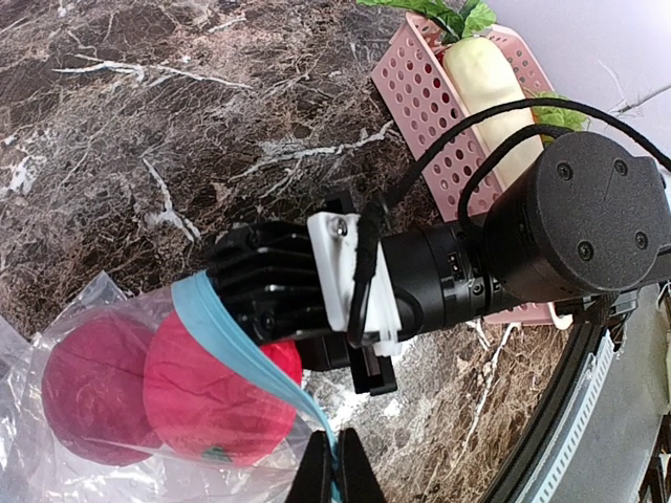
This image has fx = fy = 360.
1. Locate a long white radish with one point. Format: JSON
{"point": [493, 89]}
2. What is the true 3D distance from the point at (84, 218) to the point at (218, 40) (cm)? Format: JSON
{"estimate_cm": 18.9}
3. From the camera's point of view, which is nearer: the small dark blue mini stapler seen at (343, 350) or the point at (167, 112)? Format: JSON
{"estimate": null}
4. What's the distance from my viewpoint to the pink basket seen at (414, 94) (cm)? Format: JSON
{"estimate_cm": 28.4}
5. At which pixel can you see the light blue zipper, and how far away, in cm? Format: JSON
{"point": [236, 341], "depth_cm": 9.3}
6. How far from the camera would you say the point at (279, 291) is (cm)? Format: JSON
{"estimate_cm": 9.4}
